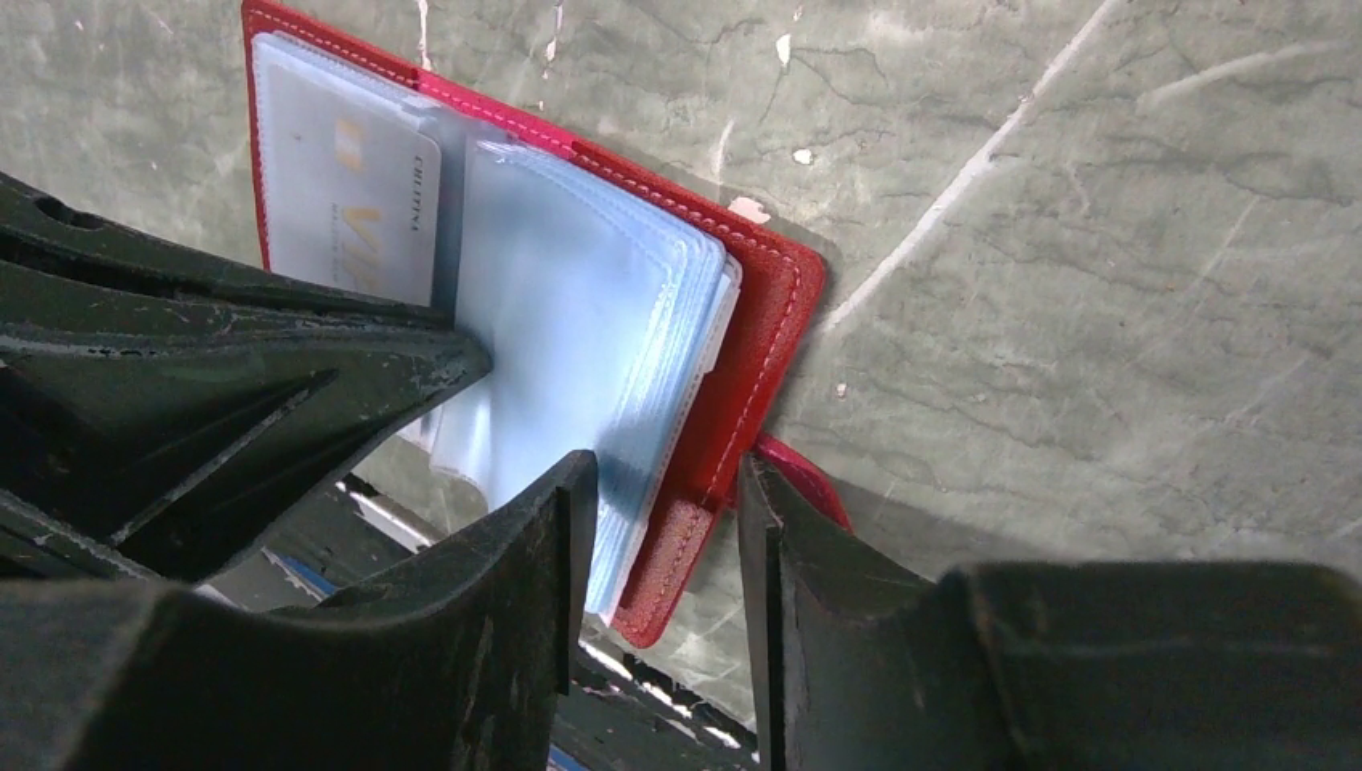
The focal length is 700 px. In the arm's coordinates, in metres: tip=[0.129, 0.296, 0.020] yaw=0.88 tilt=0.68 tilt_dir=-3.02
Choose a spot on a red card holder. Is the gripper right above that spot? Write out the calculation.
Red card holder: pixel (782, 265)
Spot straight below the gripper: (666, 469)
Error right in the picture ≈ 0.021 m
Error up in the picture ≈ 0.044 m
Picture right, in the arm's axes = (cos(yaw), sin(yaw)) = (cos(0.88), sin(0.88)) = (0.637, 0.771)
Picture up, in the arm's axes = (-sin(yaw), cos(yaw)) = (-0.771, 0.637)
Move = error right · picture right + error up · picture up = 0.021 · (0.637, 0.771) + 0.044 · (-0.771, 0.637) = (-0.021, 0.044) m
New position = tip + move = (0.129, 0.296) + (-0.021, 0.044) = (0.108, 0.340) m
Length of the move = √((-0.021)² + 0.044²) = 0.049 m
Lined up (within 0.02 m)? 0.049 ≥ 0.02, so no
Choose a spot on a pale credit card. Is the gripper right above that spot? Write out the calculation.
Pale credit card: pixel (347, 159)
Spot straight below the gripper: (666, 469)
Error right in the picture ≈ -0.085 m
Error up in the picture ≈ 0.060 m
Picture right, in the arm's axes = (cos(yaw), sin(yaw)) = (cos(0.88), sin(0.88)) = (0.637, 0.771)
Picture up, in the arm's axes = (-sin(yaw), cos(yaw)) = (-0.771, 0.637)
Move = error right · picture right + error up · picture up = -0.085 · (0.637, 0.771) + 0.060 · (-0.771, 0.637) = (-0.100, -0.027) m
New position = tip + move = (0.129, 0.296) + (-0.100, -0.027) = (0.029, 0.269) m
Length of the move = √((-0.100)² + (-0.027)²) = 0.104 m
Lined up (within 0.02 m)? 0.104 ≥ 0.02, so no
